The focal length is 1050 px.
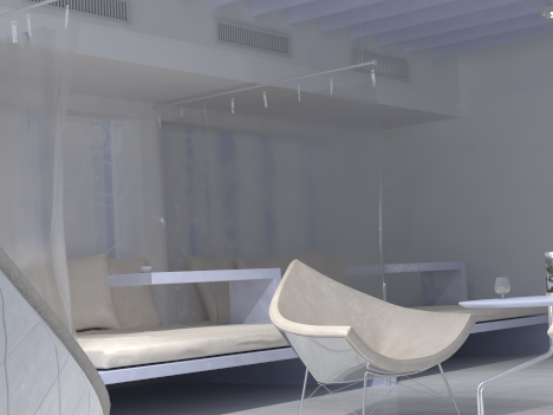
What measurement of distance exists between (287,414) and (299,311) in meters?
0.79

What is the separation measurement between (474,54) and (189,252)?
3150 millimetres

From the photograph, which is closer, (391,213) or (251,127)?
(251,127)

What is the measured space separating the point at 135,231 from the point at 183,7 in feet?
5.83

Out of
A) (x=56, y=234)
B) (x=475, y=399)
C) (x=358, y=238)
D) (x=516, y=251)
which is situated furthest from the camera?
(x=516, y=251)

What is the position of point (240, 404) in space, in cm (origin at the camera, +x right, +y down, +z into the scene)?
(-19, 108, 576)

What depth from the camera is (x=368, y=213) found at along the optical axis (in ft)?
21.0

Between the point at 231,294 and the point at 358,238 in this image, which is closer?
the point at 358,238

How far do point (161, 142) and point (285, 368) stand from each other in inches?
78.3

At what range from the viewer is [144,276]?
240 inches

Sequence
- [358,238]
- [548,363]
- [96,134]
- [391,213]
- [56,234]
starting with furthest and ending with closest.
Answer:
1. [391,213]
2. [96,134]
3. [548,363]
4. [358,238]
5. [56,234]

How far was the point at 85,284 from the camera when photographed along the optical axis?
704 cm

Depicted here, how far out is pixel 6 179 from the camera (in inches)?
200

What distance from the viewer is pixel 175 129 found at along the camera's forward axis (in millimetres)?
7607

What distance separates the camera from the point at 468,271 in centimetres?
889

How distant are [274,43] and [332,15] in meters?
0.57

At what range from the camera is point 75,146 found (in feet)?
24.6

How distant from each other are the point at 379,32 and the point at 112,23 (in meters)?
2.24

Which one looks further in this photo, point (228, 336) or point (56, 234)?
point (228, 336)

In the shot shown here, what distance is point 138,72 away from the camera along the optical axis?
667 cm

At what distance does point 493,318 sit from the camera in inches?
283

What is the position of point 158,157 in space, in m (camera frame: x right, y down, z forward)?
(-0.84, -0.36, 7.77)

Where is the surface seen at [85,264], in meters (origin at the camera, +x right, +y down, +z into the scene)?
(-1.25, 0.38, 7.11)
